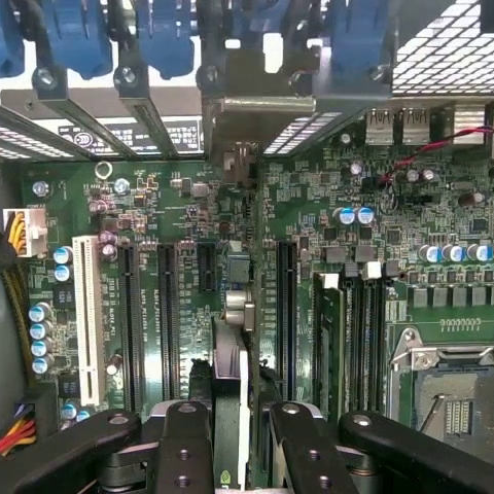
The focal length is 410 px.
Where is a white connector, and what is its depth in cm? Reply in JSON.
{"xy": [35, 232], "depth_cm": 19.0}
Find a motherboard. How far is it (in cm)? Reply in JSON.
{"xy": [367, 293], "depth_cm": 21.1}
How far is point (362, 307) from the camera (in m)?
0.212
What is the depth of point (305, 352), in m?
0.216
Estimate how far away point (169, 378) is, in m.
0.216
